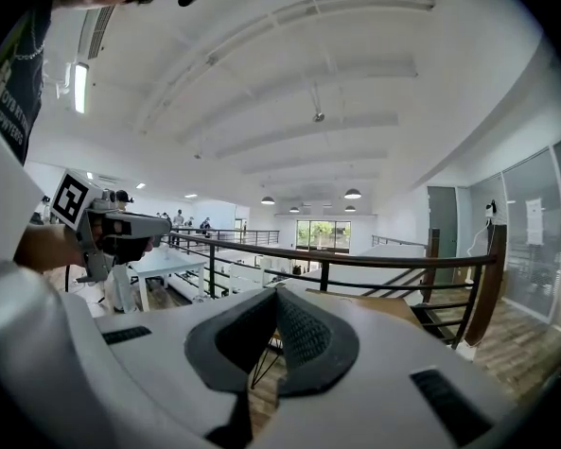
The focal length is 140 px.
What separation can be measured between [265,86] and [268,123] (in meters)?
1.193

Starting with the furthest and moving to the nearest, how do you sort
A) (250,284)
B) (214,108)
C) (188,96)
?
1. (214,108)
2. (188,96)
3. (250,284)

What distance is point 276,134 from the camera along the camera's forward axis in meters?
3.791

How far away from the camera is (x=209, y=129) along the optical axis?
311.5 cm

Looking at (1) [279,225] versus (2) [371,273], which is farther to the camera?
(1) [279,225]

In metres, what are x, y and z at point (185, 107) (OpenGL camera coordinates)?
(-2.168, 2.700, -2.322)

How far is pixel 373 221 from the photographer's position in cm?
683.7

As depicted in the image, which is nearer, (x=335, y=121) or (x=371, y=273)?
(x=371, y=273)

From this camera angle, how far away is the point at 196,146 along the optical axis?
13.451 feet

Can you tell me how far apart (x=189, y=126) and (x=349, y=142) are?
4664 mm

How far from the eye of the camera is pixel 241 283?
1.343m

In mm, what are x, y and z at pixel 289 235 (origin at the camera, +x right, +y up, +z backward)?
(522, -628, -7831)

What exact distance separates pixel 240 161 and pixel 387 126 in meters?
5.174

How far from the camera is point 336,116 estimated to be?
2.851 metres

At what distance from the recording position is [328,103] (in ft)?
8.028

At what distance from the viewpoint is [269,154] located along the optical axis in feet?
16.233

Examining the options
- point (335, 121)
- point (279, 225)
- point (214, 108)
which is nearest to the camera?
point (214, 108)

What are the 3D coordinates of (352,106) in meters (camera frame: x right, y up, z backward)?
(1.618, 2.598, -2.416)

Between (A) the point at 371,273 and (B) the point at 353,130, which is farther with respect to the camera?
(B) the point at 353,130

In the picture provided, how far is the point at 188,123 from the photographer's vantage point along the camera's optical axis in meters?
2.893

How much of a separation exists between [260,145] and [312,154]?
1.919 metres

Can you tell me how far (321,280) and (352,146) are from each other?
4479mm

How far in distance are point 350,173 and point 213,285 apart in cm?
637.2
